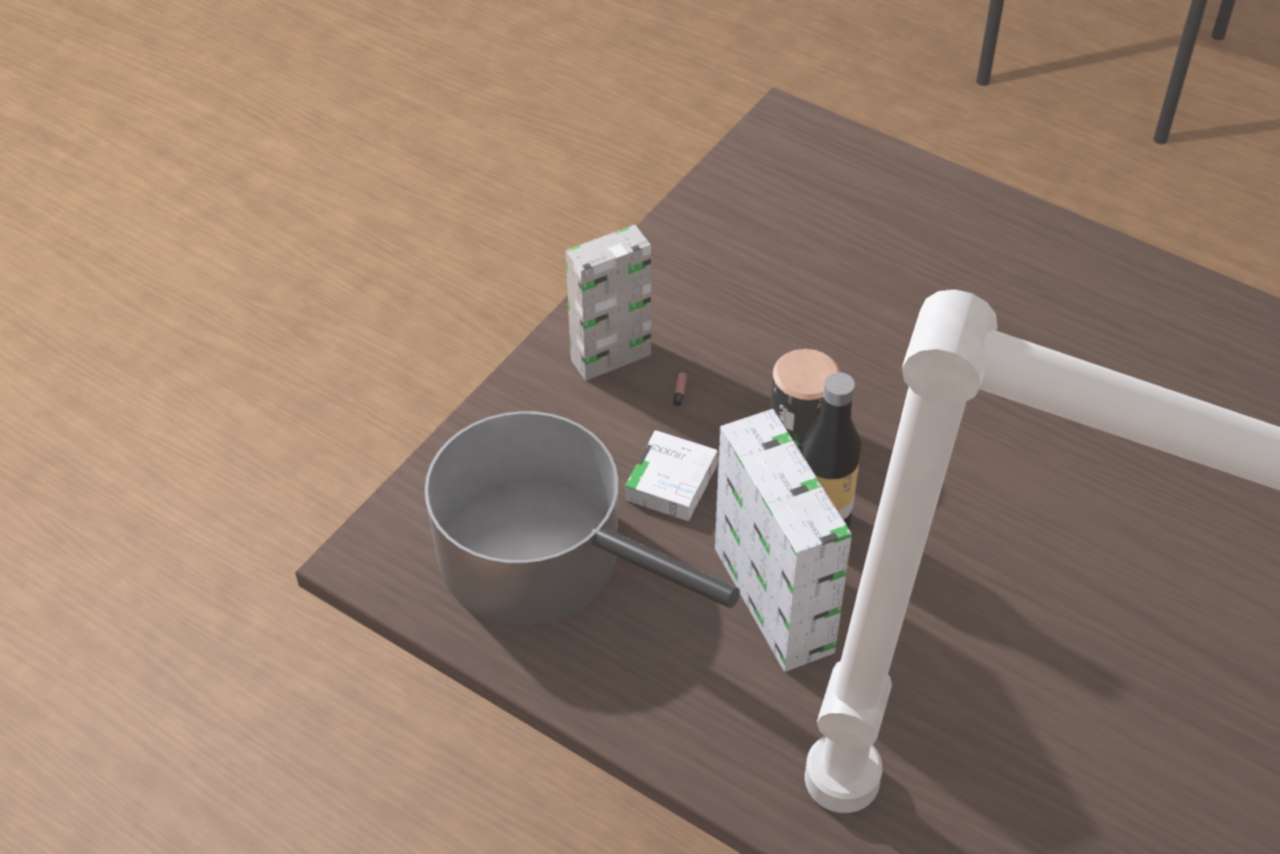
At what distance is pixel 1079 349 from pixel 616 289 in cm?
56.4

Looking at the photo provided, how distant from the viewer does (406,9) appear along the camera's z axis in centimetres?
387.0

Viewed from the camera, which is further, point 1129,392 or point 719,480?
point 719,480

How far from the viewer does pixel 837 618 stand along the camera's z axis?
1.801m

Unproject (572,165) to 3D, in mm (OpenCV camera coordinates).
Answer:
(-134, -517, 3540)

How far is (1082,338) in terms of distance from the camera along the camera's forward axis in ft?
7.016

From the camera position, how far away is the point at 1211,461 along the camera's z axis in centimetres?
127.4

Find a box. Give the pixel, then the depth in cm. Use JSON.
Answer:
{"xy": [671, 475], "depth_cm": 197.1}

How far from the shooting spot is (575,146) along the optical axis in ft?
11.736

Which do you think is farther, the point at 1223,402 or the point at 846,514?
the point at 1223,402

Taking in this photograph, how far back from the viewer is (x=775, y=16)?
3848mm

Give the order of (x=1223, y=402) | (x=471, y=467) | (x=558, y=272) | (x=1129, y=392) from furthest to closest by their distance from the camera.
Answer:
(x=558, y=272)
(x=1223, y=402)
(x=471, y=467)
(x=1129, y=392)

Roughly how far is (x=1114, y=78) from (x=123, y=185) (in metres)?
2.021

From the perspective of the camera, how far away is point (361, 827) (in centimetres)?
260.7

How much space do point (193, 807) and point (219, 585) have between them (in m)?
0.399

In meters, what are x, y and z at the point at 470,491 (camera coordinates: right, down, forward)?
(-0.187, 0.071, 1.971)

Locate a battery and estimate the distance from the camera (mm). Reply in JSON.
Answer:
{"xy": [679, 389], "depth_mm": 2075}

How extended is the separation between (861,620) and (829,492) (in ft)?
1.202

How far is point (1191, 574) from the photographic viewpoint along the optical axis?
191.4 centimetres
